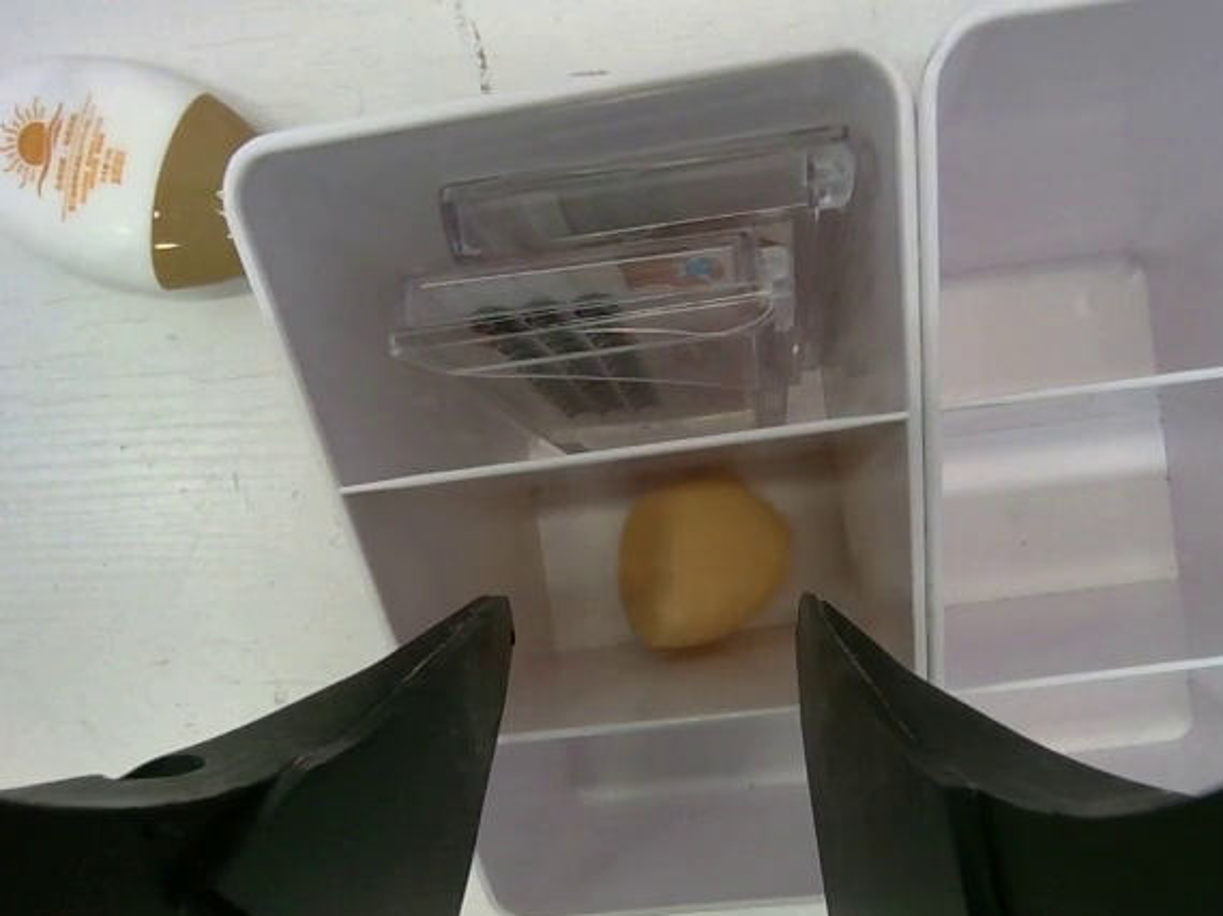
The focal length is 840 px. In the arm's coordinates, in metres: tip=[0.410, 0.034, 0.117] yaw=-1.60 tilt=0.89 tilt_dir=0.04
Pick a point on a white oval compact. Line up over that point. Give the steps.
White oval compact: pixel (119, 146)
Spot straight below the gripper: (686, 592)
Gap right in the image ≈ -0.157 m
Gap up in the image ≈ 0.120 m
Image right, in the arm's axes = (cos(yaw), sin(yaw)) = (cos(-1.60), sin(-1.60)) = (-0.029, -1.000)
Image up, in the arm's axes = (-sin(yaw), cos(yaw)) = (1.000, -0.029)
Move = gap right × image right + gap up × image up = -0.157 × (-0.029, -1.000) + 0.120 × (1.000, -0.029) = (0.125, 0.154) m
Target = tip + move = (0.410, 0.034) + (0.125, 0.154) = (0.535, 0.188) m
Distance to move = √(0.125² + 0.154²) = 0.198 m
Lined up before the move (within 0.02 m)? 0.198 ≥ 0.02, so no
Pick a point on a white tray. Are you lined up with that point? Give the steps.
White tray: pixel (923, 258)
Spot straight below the gripper: (686, 592)
Gap right in the image ≈ 0.041 m
Gap up in the image ≈ 0.054 m
Image right, in the arm's axes = (cos(yaw), sin(yaw)) = (cos(-1.60), sin(-1.60)) = (-0.029, -1.000)
Image up, in the arm's axes = (-sin(yaw), cos(yaw)) = (1.000, -0.029)
Move = gap right × image right + gap up × image up = 0.041 × (-0.029, -1.000) + 0.054 × (1.000, -0.029) = (0.053, -0.043) m
Target = tip + move = (0.410, 0.034) + (0.053, -0.043) = (0.463, -0.009) m
Distance to move = √(0.053² + (-0.043)²) = 0.068 m
Lined up (within 0.02 m)? 0.068 ≥ 0.02, so no
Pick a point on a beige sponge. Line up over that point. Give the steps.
Beige sponge: pixel (702, 558)
Spot straight below the gripper: (686, 592)
Gap right in the image ≈ 0.005 m
Gap up in the image ≈ 0.009 m
Image right, in the arm's axes = (cos(yaw), sin(yaw)) = (cos(-1.60), sin(-1.60)) = (-0.029, -1.000)
Image up, in the arm's axes = (-sin(yaw), cos(yaw)) = (1.000, -0.029)
Move = gap right × image right + gap up × image up = 0.005 × (-0.029, -1.000) + 0.009 × (1.000, -0.029) = (0.009, -0.005) m
Target = tip + move = (0.410, 0.034) + (0.009, -0.005) = (0.419, 0.029) m
Distance to move = √(0.009² + (-0.005)²) = 0.010 m
Lined up before the move (within 0.02 m)? 0.010 < 0.02, so yes
